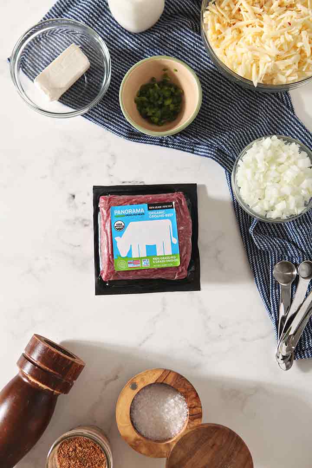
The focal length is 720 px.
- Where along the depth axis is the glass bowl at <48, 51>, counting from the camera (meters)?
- Along the camera's viewing axis, the glass bowl at <48, 51> is 1.089 meters out.
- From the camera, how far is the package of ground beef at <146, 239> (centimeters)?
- The distance between the lens and the package of ground beef at <146, 239> is 105.8 centimeters.
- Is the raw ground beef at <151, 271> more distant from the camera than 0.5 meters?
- yes
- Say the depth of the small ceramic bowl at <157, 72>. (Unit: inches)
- The depth of the small ceramic bowl at <157, 72> is 42.3 inches.
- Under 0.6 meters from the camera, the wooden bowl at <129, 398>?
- no
